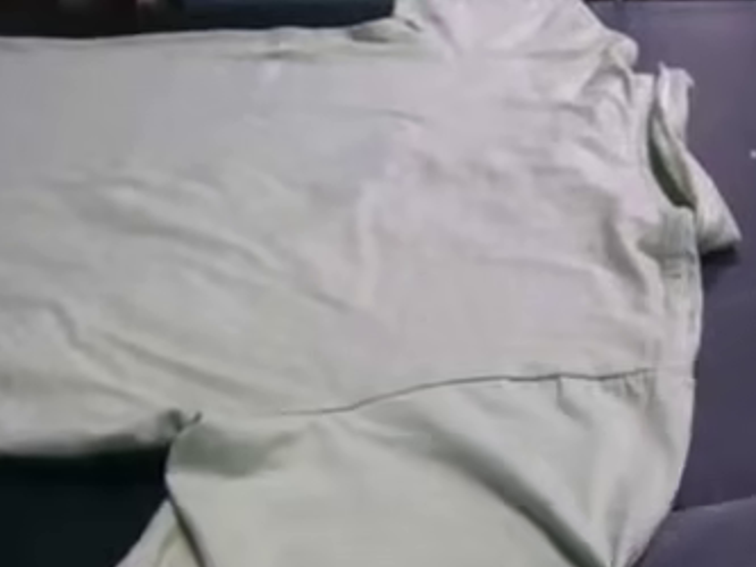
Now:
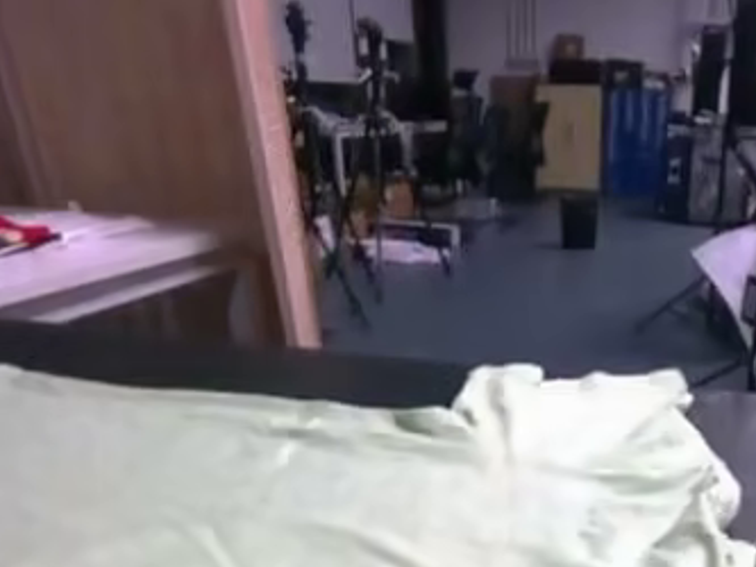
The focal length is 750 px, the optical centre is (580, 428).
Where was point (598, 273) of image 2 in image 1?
out of view
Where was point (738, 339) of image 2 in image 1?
out of view
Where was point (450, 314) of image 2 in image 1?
out of view
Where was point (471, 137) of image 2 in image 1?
out of view
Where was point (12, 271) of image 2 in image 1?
out of view
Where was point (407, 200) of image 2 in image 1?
out of view
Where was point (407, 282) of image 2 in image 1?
out of view
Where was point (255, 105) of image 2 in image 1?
out of view
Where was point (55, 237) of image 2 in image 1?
out of view
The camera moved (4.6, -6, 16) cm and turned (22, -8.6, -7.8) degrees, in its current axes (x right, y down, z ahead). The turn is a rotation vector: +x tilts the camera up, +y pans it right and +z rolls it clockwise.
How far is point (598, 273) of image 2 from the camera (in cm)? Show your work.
In image 1: out of view, so can't triangulate
Estimated depth ≈ 443.3 cm
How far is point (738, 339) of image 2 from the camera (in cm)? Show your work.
In image 1: out of view, so can't triangulate
Estimated depth ≈ 328.7 cm
